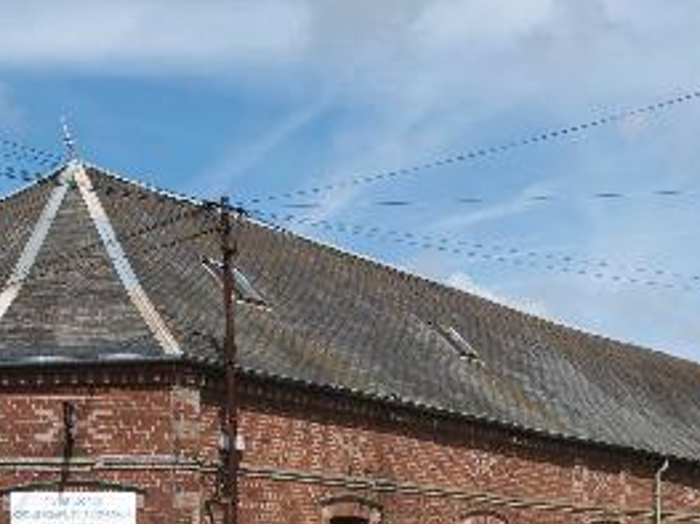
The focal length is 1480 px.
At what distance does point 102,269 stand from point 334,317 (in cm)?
536

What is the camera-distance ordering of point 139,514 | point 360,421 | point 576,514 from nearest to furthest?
point 139,514 → point 360,421 → point 576,514

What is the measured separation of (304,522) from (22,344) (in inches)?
191

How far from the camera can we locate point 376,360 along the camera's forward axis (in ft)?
79.3

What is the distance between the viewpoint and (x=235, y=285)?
76.0ft

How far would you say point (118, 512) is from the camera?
18.4 meters

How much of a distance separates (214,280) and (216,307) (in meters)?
1.24

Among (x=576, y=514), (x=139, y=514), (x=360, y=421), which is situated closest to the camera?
(x=139, y=514)

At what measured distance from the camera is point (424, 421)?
23.6 meters

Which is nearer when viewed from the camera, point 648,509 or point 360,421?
point 360,421

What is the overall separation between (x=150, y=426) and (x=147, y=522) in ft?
4.01

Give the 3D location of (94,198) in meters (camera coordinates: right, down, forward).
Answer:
(-4.00, -1.01, 23.06)

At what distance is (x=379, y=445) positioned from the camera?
73.8ft

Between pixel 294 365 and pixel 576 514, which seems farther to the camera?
pixel 576 514

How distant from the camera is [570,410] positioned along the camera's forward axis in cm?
2950

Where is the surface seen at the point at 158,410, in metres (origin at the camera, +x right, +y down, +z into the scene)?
(-2.44, 1.90, 18.79)

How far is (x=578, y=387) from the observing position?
31838 mm

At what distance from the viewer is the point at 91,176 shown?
2412 centimetres

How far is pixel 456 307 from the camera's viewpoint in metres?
31.6

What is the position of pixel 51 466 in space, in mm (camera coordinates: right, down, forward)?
(-3761, 2590, 18376)

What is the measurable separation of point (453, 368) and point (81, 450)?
385 inches

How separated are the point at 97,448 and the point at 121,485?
0.57 meters
